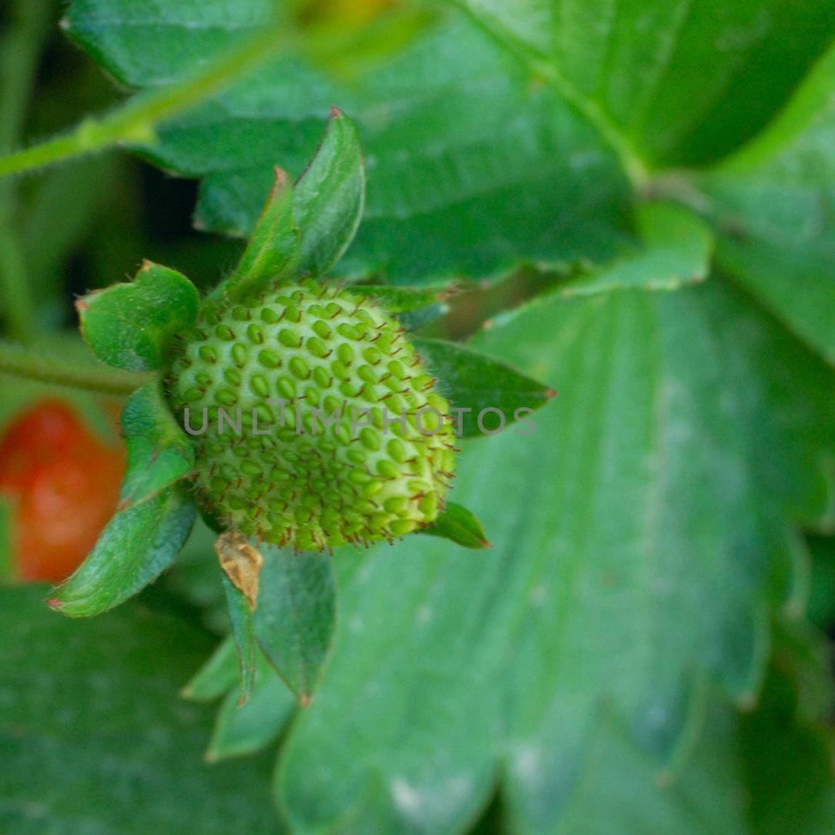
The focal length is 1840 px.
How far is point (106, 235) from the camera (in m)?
0.192
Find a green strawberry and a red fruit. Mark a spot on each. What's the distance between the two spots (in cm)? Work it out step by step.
Green strawberry: pixel (313, 420), depth ≈ 11.7 cm
Red fruit: pixel (41, 483), depth ≈ 17.2 cm
Offset in the image plane ≈ 2.7 cm
Depth offset = 17.2 - 11.7 = 5.5 cm
Total distance = sqrt(offset in the image plane^2 + depth offset^2) = sqrt(2.7^2 + 5.5^2) = 6.1 cm
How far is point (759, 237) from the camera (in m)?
0.179
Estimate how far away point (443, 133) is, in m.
0.156
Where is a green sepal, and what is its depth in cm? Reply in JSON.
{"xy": [305, 216], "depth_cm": 12.0}
